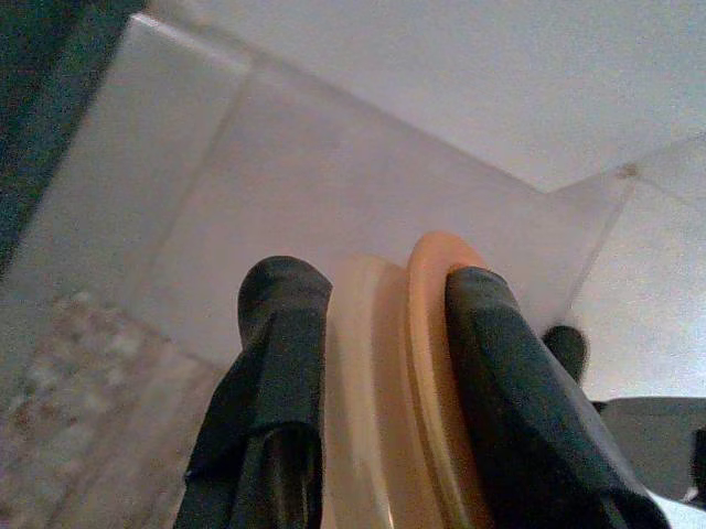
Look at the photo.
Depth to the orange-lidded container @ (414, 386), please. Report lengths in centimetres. Around 6.7 cm.
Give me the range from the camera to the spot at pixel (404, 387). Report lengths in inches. That's 2.7 in.
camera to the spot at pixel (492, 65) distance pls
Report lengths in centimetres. That's 39.9 cm.
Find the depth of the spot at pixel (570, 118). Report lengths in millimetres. It's 419 mm away.
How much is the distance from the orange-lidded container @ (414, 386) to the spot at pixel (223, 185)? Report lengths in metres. ~0.650 m
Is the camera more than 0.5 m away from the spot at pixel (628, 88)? nope
